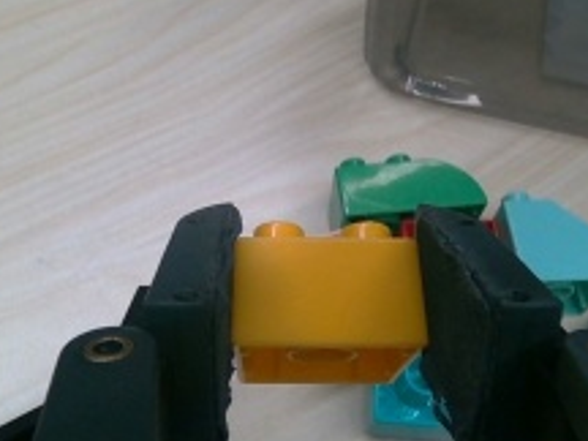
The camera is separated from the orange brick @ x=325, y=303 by 9.4 cm.
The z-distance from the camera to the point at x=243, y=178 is 23.5 cm.
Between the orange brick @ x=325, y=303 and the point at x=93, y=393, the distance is 4.2 cm.
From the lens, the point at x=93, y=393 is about 6.1 cm away.
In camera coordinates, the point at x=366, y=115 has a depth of 25.2 cm.
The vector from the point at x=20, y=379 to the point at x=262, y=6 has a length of 19.8 cm.
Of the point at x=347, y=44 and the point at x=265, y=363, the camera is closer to the point at x=265, y=363.
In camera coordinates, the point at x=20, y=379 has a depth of 19.2 cm.
